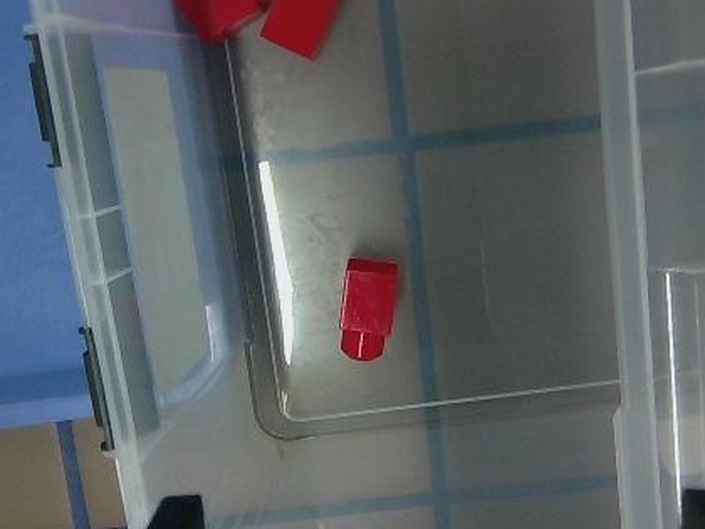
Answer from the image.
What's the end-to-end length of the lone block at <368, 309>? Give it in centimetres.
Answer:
6.1
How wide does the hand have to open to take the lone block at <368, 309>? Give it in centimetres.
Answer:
3.1
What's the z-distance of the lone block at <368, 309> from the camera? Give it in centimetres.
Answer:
45.5
